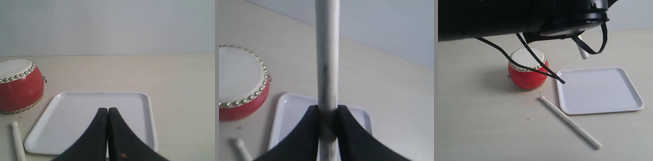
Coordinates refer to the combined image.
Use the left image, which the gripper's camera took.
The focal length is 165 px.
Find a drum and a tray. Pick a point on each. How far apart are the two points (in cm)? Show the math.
Drum: at (20, 87), depth ≈ 39.3 cm
Tray: at (84, 114), depth ≈ 40.0 cm
Offset across the image ≈ 16.4 cm
Depth offset = 40.0 - 39.3 = 0.7 cm
Total distance = sqrt(offset across the image^2 + depth offset^2) = sqrt(16.4^2 + 0.7^2) = 16.4 cm
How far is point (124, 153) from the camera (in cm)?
6.5
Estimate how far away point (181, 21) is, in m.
0.589
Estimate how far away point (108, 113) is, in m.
0.105
